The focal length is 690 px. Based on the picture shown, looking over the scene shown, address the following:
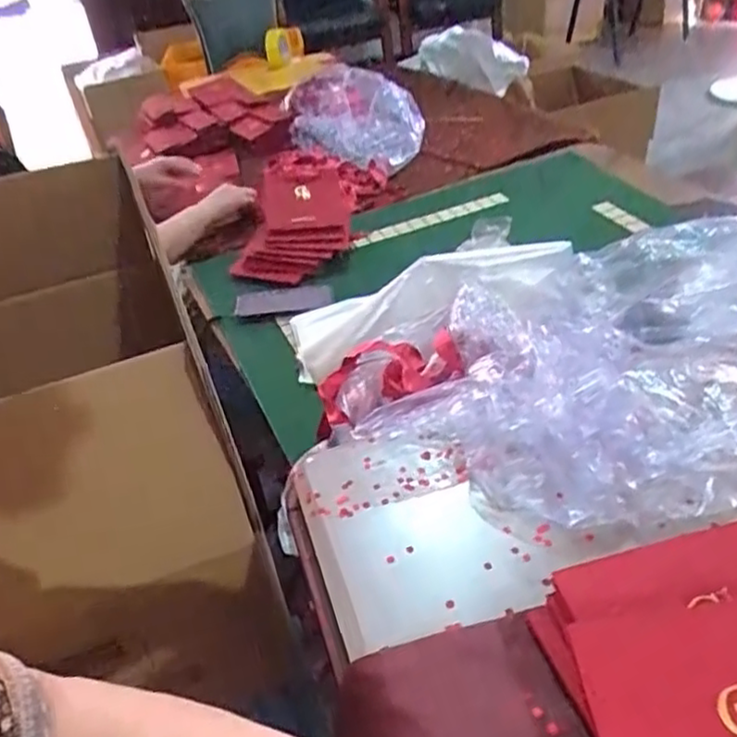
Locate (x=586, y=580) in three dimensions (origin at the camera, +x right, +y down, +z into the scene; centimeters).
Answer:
(11.6, 11.3, 37.1)

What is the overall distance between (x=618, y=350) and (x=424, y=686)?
0.321 metres

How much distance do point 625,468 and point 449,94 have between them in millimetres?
1615

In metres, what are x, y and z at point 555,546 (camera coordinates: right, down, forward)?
(0.118, 0.113, 0.438)

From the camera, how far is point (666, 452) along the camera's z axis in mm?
465

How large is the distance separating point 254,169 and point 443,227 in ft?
1.876

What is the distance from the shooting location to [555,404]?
490 mm

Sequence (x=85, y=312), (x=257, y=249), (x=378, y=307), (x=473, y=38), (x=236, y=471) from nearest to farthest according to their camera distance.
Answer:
(x=236, y=471) < (x=378, y=307) < (x=85, y=312) < (x=257, y=249) < (x=473, y=38)

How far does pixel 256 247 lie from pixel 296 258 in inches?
2.98

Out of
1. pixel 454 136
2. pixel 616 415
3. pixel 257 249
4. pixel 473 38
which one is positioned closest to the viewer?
pixel 616 415

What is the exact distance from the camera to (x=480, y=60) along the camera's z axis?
2130 mm

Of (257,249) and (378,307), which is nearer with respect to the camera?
(378,307)

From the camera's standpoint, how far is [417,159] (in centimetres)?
157.6

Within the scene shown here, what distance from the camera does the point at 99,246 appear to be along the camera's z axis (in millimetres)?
967

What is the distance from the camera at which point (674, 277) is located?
87.3 centimetres

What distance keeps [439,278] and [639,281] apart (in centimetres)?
25.9

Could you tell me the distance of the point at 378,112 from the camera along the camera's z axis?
5.132 feet

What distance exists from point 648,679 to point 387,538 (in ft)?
0.654

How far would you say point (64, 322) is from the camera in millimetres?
1094

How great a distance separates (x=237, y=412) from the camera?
4.026 ft

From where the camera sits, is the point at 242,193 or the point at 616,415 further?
the point at 242,193

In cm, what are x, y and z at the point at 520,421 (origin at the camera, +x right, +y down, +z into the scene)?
(10.8, 3.8, 49.2)

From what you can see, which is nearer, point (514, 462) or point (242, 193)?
point (514, 462)
